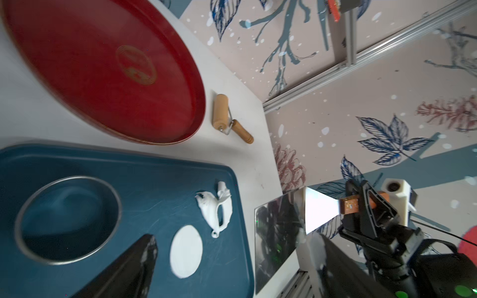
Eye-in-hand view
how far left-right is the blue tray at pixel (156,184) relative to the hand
About 0.123 m left.
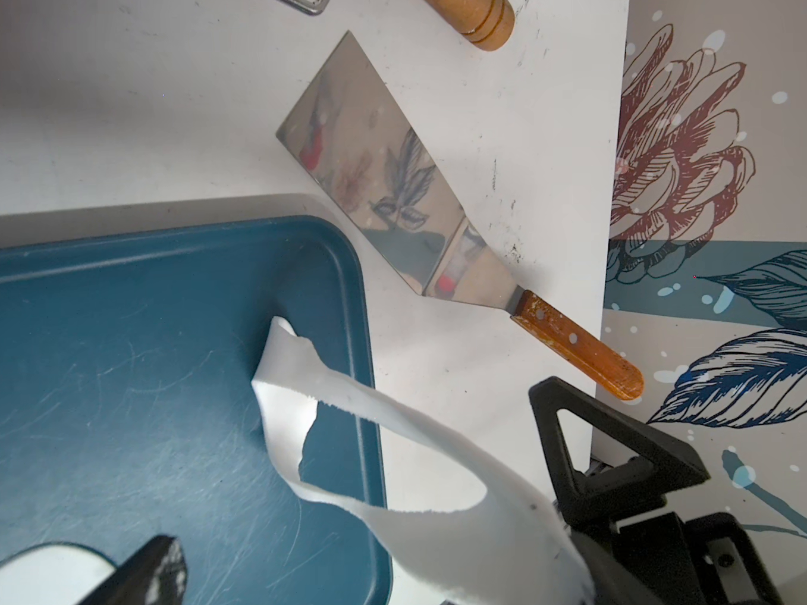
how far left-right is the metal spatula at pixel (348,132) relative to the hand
About 0.015 m left.
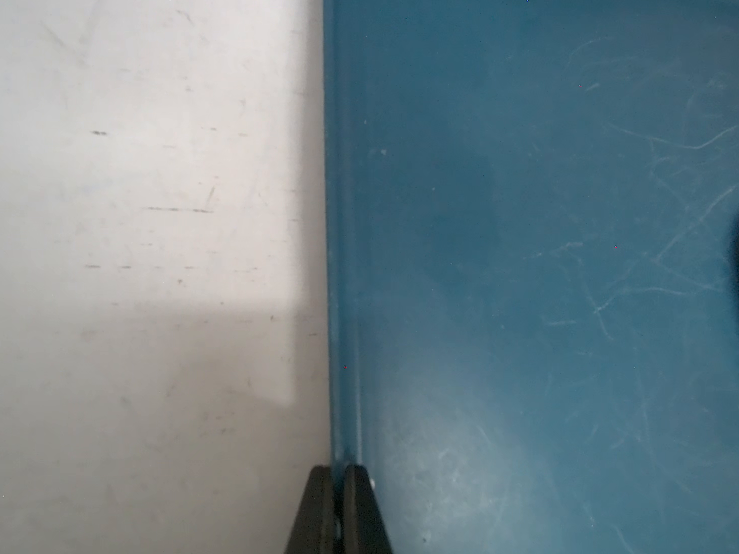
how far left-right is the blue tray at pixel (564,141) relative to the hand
About 0.073 m right.
